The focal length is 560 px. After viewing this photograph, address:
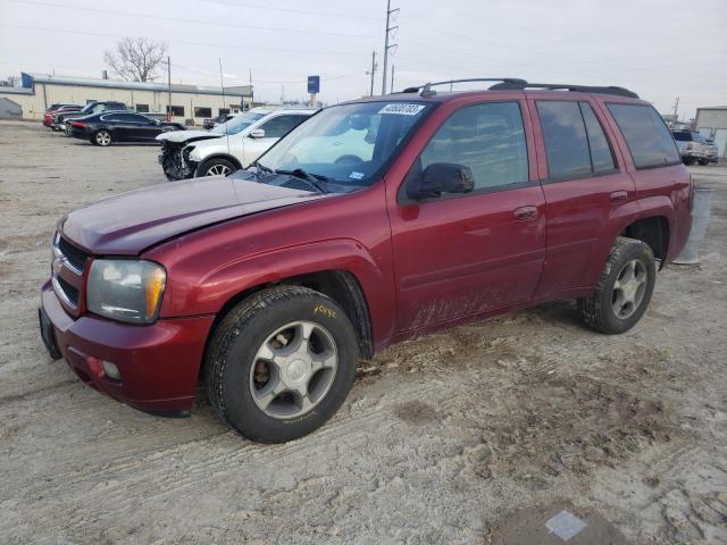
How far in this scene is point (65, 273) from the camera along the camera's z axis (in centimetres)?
273

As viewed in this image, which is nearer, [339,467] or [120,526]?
[120,526]

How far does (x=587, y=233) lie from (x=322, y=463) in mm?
2425

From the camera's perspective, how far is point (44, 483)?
8.16 feet

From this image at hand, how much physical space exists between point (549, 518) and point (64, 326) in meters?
2.33

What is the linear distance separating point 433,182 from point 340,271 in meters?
0.68

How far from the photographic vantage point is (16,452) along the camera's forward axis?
2.69 meters

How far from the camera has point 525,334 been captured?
14.3ft

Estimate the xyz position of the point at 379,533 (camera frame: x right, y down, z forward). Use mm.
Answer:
(67, 1054, 2248)

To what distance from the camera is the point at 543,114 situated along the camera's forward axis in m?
3.70

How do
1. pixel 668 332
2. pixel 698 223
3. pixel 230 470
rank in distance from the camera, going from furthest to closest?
pixel 698 223 → pixel 668 332 → pixel 230 470

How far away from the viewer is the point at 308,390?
289 centimetres

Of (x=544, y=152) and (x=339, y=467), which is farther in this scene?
(x=544, y=152)

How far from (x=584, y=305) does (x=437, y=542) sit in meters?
2.66

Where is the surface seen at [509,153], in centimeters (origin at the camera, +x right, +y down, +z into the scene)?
(92, -75, 350)

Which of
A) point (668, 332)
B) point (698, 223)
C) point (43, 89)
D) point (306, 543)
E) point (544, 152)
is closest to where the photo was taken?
point (306, 543)

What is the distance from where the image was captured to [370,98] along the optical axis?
3963 mm

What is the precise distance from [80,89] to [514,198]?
2696 inches

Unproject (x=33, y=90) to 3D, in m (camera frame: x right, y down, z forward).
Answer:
(-35.96, -19.87, 60.59)

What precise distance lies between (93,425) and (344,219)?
1.71m

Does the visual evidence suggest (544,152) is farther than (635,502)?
Yes

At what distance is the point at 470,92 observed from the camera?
348cm

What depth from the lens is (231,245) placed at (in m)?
2.47
